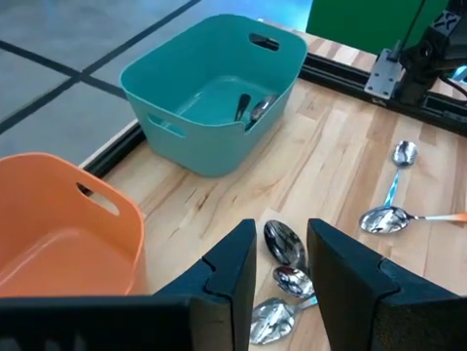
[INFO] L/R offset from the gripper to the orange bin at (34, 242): 26.8 centimeters to the left
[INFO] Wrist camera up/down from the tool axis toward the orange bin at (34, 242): down
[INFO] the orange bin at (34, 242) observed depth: 36.7 centimeters
